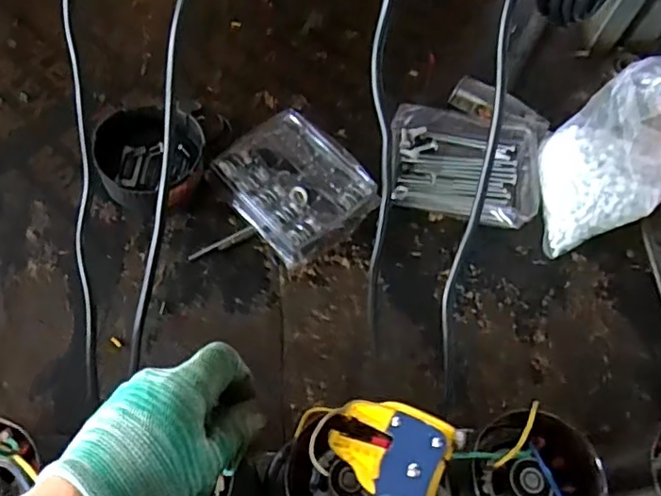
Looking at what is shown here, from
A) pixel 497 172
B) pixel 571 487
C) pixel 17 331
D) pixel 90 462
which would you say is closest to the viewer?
pixel 90 462

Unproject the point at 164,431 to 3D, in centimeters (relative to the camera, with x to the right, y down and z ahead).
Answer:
(-8.8, 9.7, 31.0)

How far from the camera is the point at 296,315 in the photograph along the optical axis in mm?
638

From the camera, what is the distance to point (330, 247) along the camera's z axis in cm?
67.6

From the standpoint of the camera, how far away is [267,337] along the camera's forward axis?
0.621 m

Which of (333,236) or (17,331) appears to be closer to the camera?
(17,331)

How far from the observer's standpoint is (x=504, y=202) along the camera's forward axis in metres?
0.727

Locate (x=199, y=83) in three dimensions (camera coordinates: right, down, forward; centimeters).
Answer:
(-17.2, -21.6, 77.1)

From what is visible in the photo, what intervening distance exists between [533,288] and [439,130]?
0.737 ft

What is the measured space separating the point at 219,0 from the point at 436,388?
0.612m

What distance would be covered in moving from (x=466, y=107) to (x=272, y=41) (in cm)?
27.9

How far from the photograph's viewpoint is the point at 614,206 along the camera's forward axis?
0.677 meters

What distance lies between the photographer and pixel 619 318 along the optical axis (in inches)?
26.82

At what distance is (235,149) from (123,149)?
0.429 feet

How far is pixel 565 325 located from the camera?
67.1 centimetres

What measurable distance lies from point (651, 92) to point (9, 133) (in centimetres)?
73.3

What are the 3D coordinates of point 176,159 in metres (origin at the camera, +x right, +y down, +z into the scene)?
(-0.184, -0.106, 0.704)

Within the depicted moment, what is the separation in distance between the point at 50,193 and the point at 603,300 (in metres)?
0.641

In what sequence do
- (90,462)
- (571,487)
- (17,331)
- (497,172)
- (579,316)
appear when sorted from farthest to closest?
1. (497,172)
2. (579,316)
3. (17,331)
4. (571,487)
5. (90,462)

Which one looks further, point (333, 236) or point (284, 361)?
point (333, 236)

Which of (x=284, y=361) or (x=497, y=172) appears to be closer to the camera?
(x=284, y=361)

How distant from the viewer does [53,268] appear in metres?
0.628

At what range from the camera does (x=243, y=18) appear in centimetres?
83.7
